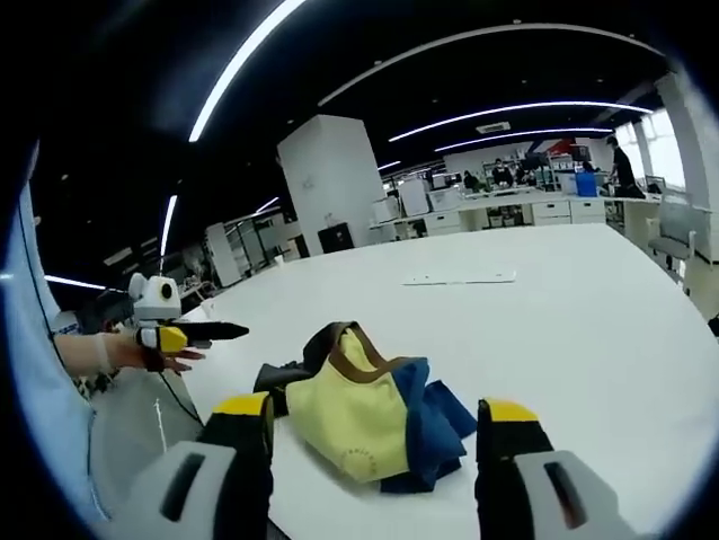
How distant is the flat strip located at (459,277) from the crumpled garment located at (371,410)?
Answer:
44.4 centimetres
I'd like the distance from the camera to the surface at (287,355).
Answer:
I'd say 43.6 centimetres.
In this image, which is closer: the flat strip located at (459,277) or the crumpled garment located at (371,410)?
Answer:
It's the crumpled garment.
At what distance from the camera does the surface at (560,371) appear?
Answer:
It's about 18.5 centimetres away.
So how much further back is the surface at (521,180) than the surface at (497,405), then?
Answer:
Around 435.9 centimetres, I think.
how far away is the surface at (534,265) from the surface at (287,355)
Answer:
Around 60.8 centimetres.
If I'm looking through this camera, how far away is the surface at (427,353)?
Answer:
Around 32.3 centimetres.
